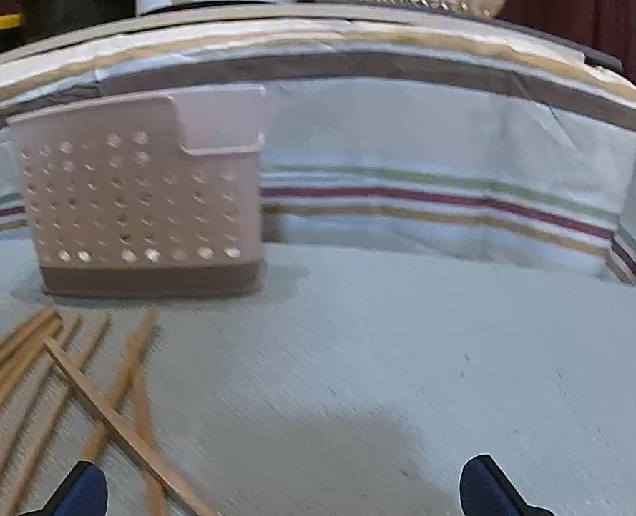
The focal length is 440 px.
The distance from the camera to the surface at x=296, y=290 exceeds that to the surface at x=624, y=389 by 9 centimetres.
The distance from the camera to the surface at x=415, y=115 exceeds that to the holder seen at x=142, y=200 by 15 centimetres.
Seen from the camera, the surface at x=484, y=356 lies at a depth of 25 centimetres.
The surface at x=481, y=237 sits 47 centimetres from the camera.
